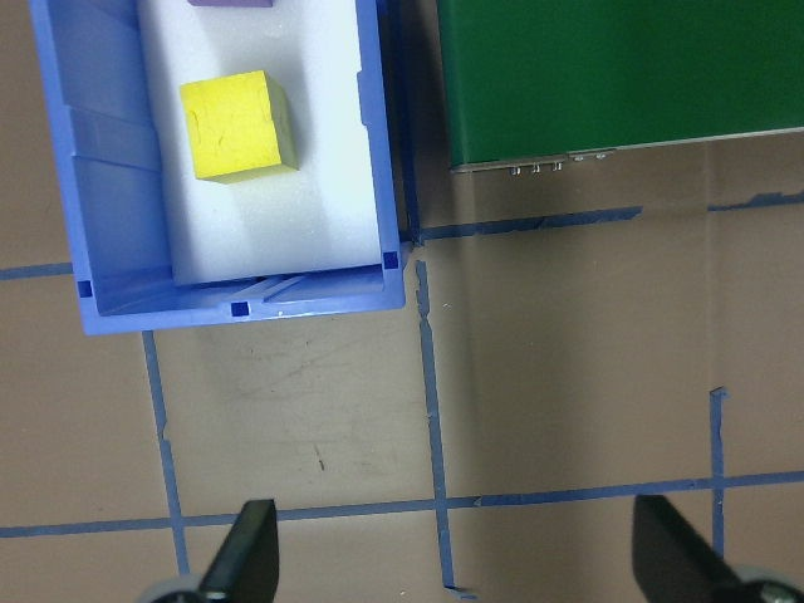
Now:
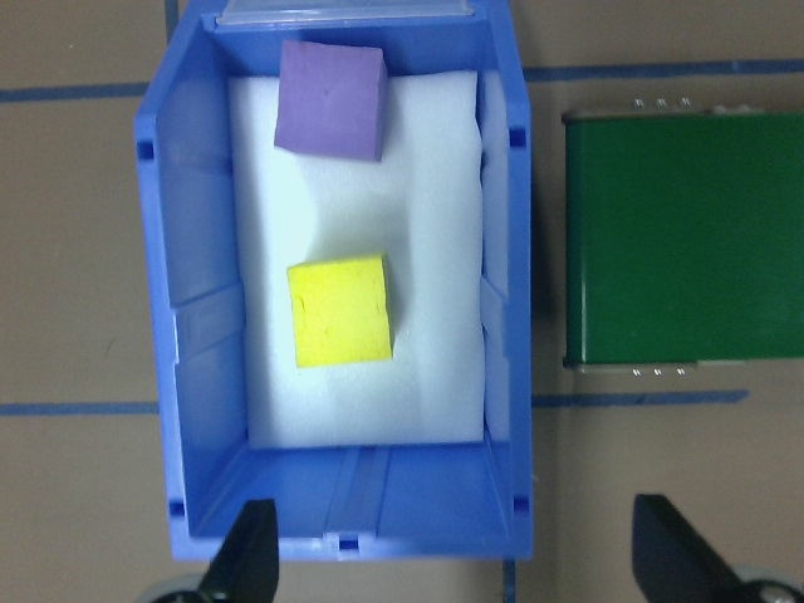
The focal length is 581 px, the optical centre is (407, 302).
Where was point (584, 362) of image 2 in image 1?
[466, 162]
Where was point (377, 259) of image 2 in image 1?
[259, 68]
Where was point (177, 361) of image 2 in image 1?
[75, 153]
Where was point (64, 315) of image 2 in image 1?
[6, 185]
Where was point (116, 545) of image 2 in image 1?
[67, 402]
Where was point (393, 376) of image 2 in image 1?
[301, 206]
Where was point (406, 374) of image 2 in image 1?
[313, 204]
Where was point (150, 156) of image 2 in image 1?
out of view
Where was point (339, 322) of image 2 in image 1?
[230, 130]
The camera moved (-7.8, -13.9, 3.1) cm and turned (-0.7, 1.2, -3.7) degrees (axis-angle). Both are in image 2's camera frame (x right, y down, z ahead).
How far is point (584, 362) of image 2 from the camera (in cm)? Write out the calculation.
Same point in image 1: (466, 162)
Lens distortion: small
Without the rotation = (466, 162) rotated by (0.7, -1.2, 3.7) degrees = (463, 158)
Disparity in y = 158 − 362 = -204 px
Pixels from centre = 158 − 302 = -144 px
Depth = (focal length × move down − pixels from centre × move ahead) / disparity = (581 × (-13.9) − (-144) × 3.1) / (-204) = (-8075.9 − (-446.4)) / (-204) = -7629.5 / (-204) = 37.4 cm
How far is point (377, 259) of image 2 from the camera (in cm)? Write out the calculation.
Same point in image 1: (259, 68)
Lens distortion: small
Without the rotation = (259, 68) rotated by (0.7, -1.2, 3.7) degrees = (261, 49)
Disparity in y = 49 − 259 = -210 px
Pixels from centre = 49 − 302 = -253 px
Depth = (focal length × move down − pixels from centre × move ahead) / disparity = (581 × (-13.9) − (-253) × 3.1) / (-210) = (-8075.9 − (-784.3)) / (-210) = -7291.6 / (-210) = 34.7 cm
